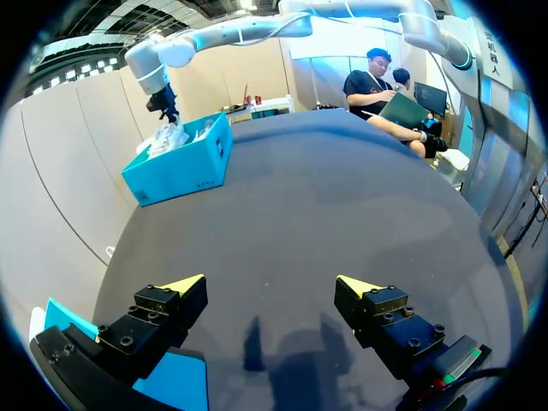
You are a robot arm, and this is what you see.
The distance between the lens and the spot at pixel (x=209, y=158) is 41.7 cm.
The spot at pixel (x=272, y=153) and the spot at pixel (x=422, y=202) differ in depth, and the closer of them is the spot at pixel (x=422, y=202).
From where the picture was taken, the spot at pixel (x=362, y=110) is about 115.9 cm away.
